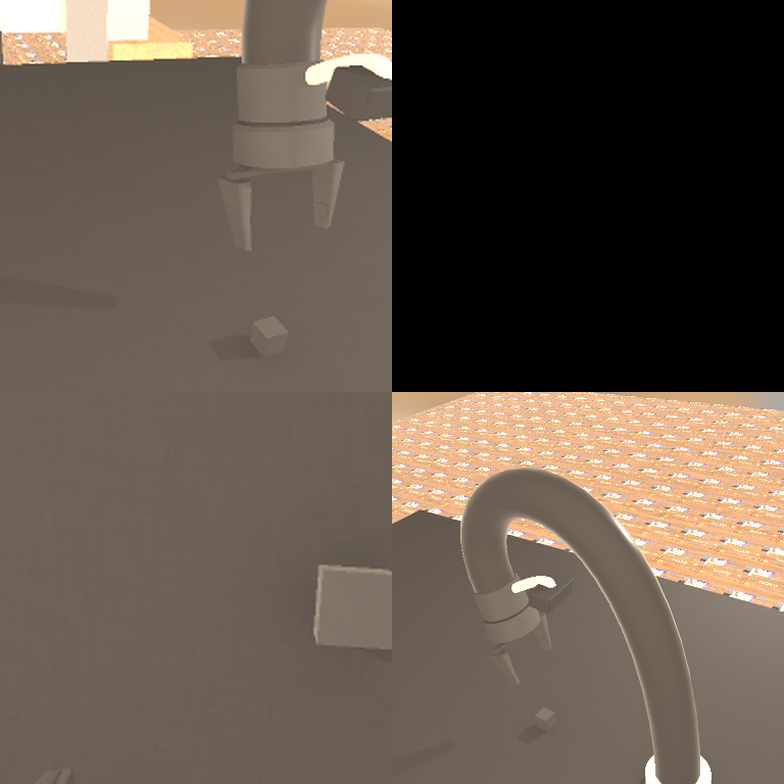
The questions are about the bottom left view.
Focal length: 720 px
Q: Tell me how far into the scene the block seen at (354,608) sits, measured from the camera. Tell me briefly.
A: Close to 8.2 inches.
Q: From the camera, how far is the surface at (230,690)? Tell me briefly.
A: Depth: 9.3 inches.
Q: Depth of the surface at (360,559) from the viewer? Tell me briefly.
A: Somewhere near 8.9 inches.
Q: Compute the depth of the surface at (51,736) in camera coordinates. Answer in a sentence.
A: It's 9.6 inches away.
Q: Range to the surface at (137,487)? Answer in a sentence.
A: I'd estimate 9.2 inches.
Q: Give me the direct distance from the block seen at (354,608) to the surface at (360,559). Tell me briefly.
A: About 1.0 inches, straight-line.
